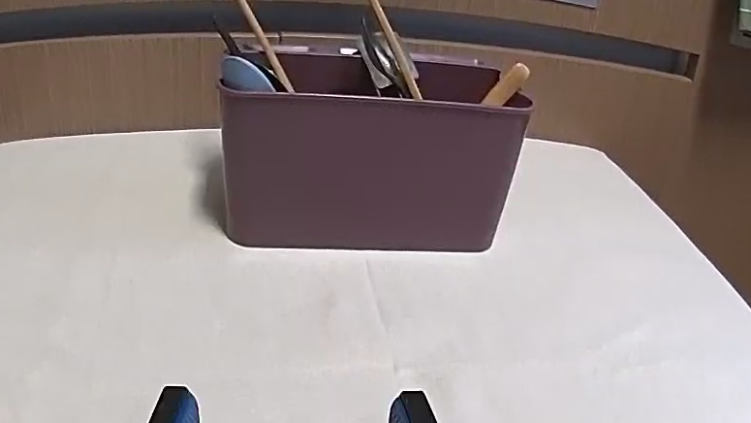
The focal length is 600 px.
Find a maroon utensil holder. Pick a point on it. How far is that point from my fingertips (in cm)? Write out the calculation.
Where the fingertips would meet: pixel (289, 401), depth ≈ 13.1 cm
Maroon utensil holder: pixel (323, 167), depth ≈ 34.2 cm
Forward = object depth − fingertip depth = 34.2 − 13.1 = 21.1 cm
Right of the fingertips ≈ 1.9 cm
Down from the fingertips ≈ -8.0 cm
Straight-line distance = √(forward² + right² + down²) = √(21.1² + 1.9² + (-8.0)²) = 22.6 cm
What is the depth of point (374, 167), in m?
0.342
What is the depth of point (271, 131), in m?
0.328
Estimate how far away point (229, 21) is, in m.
0.468
